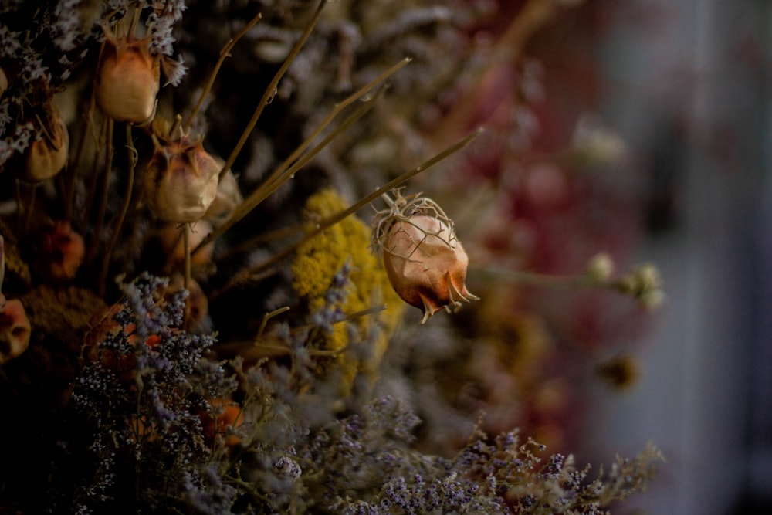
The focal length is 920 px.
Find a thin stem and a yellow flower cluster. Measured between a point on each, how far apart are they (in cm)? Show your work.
Thin stem: at (341, 215), depth ≈ 24.0 cm
Yellow flower cluster: at (358, 286), depth ≈ 27.5 cm
Gap in the image plane ≈ 2.0 cm
Depth gap = 27.5 − 24.0 = 3.5 cm
Straight-line distance = √(gap in the image plane² + depth gap²) = √(2.0² + 3.5²) = 4.0 cm
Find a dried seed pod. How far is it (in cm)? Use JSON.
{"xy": [422, 255], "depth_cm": 22.8}
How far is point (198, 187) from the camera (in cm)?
21.9
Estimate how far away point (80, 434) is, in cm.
23.4
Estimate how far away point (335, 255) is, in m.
0.268
